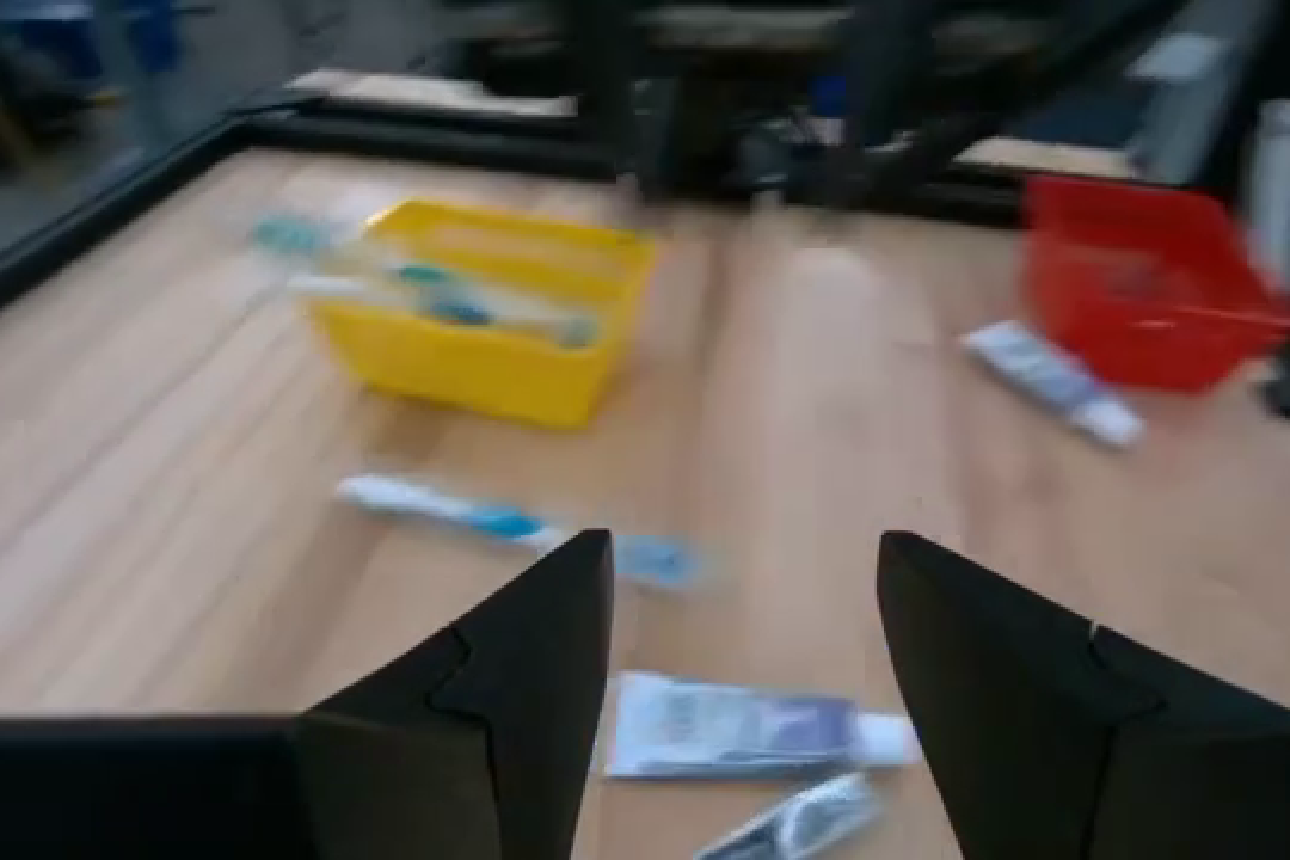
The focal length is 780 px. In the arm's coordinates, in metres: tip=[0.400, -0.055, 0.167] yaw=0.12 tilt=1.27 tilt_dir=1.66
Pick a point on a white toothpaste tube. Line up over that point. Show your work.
White toothpaste tube: at (1026, 359)
Spot straight below the gripper: below the picture
Gap right in the picture ≈ 0.188 m
Gap up in the picture ≈ 0.281 m
Picture right, in the arm's axes = (cos(yaw), sin(yaw)) = (cos(0.12), sin(0.12)) = (0.993, 0.120)
Picture up, in the arm's axes = (-sin(yaw), cos(yaw)) = (-0.120, 0.993)
Move = gap right × picture right + gap up × picture up = 0.188 × (0.993, 0.120) + 0.281 × (-0.120, 0.993) = (0.153, 0.302) m
Goal = tip + move = (0.400, -0.055) + (0.153, 0.302) = (0.553, 0.247) m
Length of the move = √(0.153² + 0.302²) = 0.339 m
Lined up before moving (within 0.02 m)? 0.339 ≥ 0.02, so no
